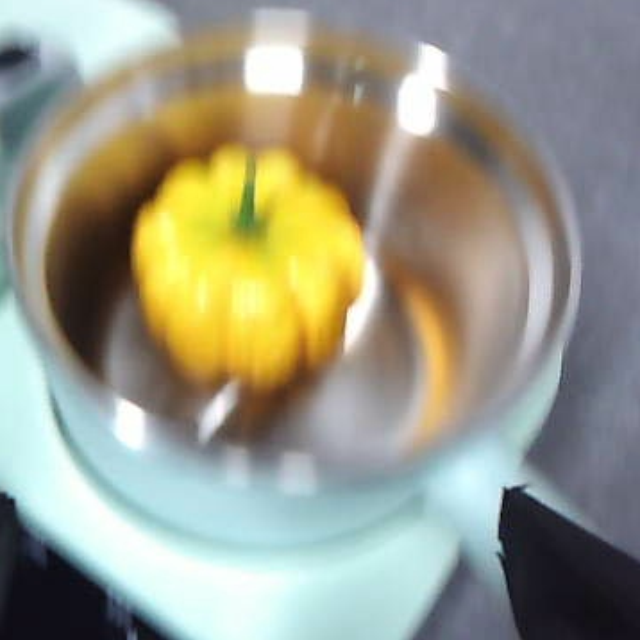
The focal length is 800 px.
- What about the small steamer located at (251, 503), within 35 millimetres of the jaw tips? Answer yes or no.
- No.
- How far forward must the end effector still travel before its fingertips draw even with the pumpkin located at (245, 265)?
- 139 millimetres.
- Left/right offset of the pumpkin located at (245, 265) with respect to the end effector?
- Left: 4 millimetres.
